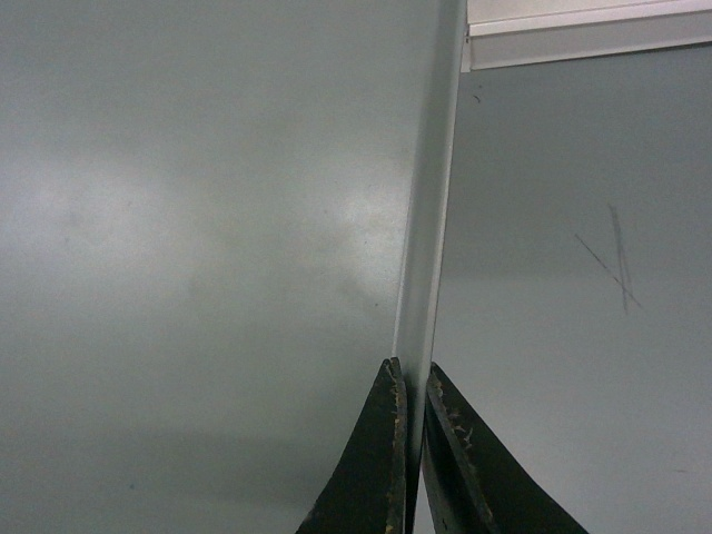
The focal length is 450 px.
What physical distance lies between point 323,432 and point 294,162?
0.072 meters

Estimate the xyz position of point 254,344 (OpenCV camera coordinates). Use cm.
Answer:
(-2.8, 1.8, 11.3)

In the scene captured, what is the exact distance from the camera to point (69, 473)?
0.371 feet

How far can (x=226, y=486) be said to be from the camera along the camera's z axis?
0.356ft

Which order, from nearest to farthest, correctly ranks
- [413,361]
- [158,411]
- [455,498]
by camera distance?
[455,498]
[413,361]
[158,411]

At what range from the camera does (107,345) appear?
11.9 centimetres

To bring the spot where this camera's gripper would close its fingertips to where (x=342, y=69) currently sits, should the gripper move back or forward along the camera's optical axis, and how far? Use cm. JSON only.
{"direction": "forward", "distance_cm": 2.9}

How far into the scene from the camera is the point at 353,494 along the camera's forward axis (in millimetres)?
63

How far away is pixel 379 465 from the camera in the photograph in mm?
68

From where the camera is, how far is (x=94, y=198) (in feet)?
0.430

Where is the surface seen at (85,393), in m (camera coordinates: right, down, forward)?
(-0.074, 0.031, 0.117)

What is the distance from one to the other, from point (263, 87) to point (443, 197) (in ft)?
0.217

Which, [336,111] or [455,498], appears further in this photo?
[336,111]

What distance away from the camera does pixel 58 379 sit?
0.119 metres

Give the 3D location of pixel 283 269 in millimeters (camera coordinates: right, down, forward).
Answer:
(-22, -1, 116)

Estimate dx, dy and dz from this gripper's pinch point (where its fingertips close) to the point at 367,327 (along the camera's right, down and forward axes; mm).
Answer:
(-9, -10, 9)

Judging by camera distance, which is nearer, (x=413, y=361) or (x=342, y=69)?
(x=413, y=361)

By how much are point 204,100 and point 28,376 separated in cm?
9.2

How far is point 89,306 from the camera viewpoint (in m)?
0.122

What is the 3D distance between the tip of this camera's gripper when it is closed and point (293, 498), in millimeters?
40

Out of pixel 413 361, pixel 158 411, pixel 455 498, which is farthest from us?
pixel 158 411

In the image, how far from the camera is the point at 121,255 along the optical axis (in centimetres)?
12.5

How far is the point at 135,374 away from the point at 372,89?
10.1 centimetres

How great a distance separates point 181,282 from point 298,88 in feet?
0.213

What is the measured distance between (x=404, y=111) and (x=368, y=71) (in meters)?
0.018

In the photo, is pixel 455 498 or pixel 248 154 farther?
pixel 248 154

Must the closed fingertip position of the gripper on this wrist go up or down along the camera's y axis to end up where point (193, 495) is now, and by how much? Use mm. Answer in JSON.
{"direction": "down", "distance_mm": 32}
